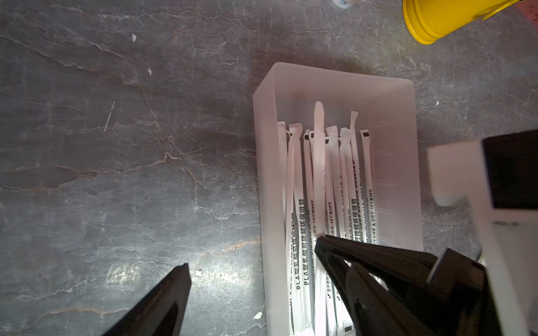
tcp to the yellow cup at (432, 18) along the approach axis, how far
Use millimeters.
Approx. 267 millimeters
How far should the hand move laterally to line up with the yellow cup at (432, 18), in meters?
Right 0.237 meters
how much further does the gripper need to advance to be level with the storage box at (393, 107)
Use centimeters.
Approx. 17.5 centimeters
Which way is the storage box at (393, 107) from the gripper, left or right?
Right
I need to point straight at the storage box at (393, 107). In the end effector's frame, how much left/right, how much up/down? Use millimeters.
Right 155 millimeters; up 44 millimeters
